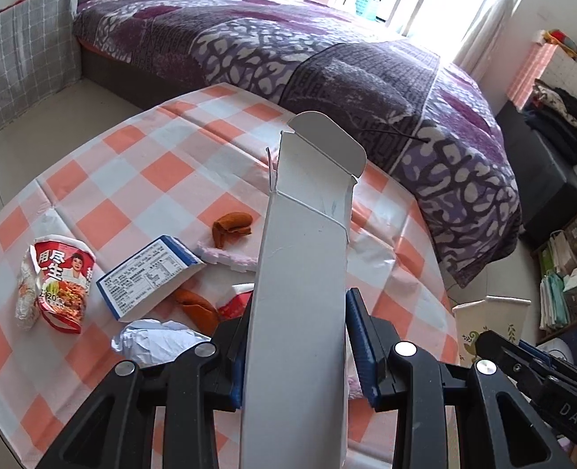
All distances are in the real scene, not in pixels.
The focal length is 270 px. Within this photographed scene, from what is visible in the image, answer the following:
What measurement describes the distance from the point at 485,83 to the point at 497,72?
0.16 metres

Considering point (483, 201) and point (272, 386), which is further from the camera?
point (483, 201)

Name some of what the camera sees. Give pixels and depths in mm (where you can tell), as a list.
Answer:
- flattened white carton [302,292]: 101 mm
- red noodle cup [63,283]
- blue-and-white box [150,281]: 225 mm

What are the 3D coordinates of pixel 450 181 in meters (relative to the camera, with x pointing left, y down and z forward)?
(-0.298, -0.097, 0.438)

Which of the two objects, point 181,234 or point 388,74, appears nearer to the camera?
point 181,234

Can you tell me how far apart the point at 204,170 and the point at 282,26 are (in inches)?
22.40

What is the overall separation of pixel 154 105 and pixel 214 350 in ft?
2.96

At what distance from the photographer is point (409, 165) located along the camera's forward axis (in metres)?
0.46

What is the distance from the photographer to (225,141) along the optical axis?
382 mm

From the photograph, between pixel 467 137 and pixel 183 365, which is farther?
pixel 467 137

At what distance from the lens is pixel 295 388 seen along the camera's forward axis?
8.0 cm

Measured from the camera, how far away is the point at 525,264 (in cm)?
85.4

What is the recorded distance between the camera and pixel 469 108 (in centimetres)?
62.8

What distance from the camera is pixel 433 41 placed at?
5.519 ft

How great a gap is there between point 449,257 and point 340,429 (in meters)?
0.49

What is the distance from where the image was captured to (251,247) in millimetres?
307

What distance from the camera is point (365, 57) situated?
56.7cm

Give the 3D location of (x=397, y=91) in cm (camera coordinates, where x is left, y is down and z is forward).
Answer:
(-22.5, -30.0, 48.7)
